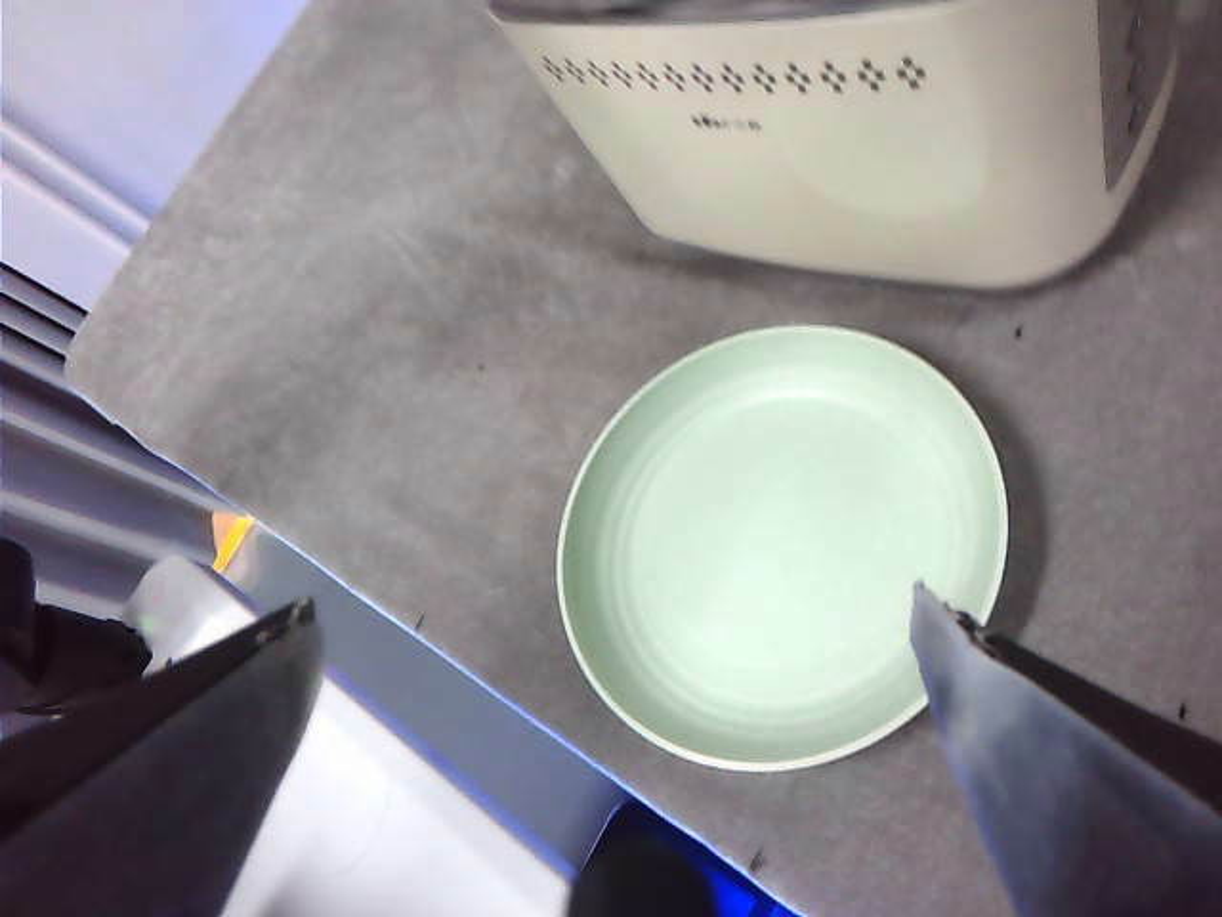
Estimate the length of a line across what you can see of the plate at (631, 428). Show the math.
Physical size ~ 20.0 cm
Opposite edges: (644, 736), (915, 354)
Size in pixels = sqrt((915 - 644)**2 + (736 - 354)**2) = 468 px
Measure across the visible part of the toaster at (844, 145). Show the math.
Physical size ~ 24.4 cm
Opposite edges: (585, 145), (1154, 145)
Size in pixels = 1154 - 585 = 569 px
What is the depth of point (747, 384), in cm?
42.6
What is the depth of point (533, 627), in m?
0.435
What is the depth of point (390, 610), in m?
0.483
